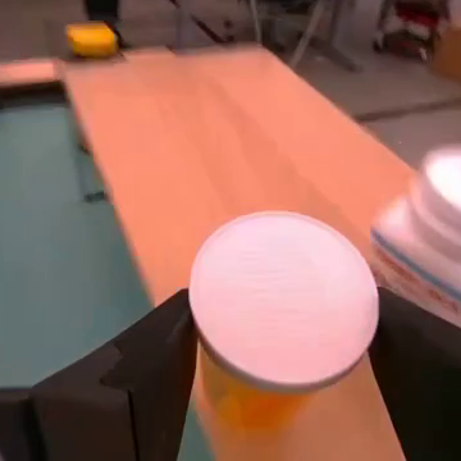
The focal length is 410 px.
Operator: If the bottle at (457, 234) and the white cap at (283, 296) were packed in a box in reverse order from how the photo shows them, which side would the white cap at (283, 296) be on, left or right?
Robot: Right
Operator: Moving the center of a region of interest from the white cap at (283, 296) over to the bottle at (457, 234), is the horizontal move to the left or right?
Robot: Right
